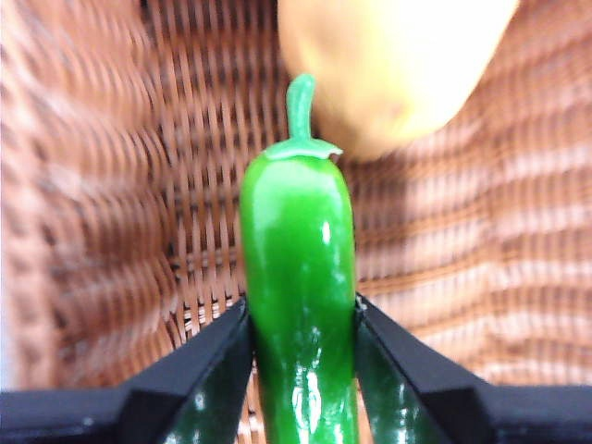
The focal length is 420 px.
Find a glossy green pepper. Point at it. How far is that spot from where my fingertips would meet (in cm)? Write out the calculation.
Where the fingertips would meet: pixel (302, 307), depth ≈ 13.3 cm
Glossy green pepper: pixel (299, 277), depth ≈ 10.6 cm
Forward = object depth − fingertip depth = 10.6 − 13.3 = -2.7 cm
Right of the fingertips ≈ -0.1 cm
Down from the fingertips ≈ -1.3 cm
Total distance = √(forward² + right² + down²) = √((-2.7)² + (-0.1)² + (-1.3)²) = 3.0 cm
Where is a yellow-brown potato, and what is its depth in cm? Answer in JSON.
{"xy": [394, 65], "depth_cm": 11.4}
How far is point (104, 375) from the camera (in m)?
0.125
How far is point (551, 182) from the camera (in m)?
0.159
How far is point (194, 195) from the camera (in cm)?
16.2
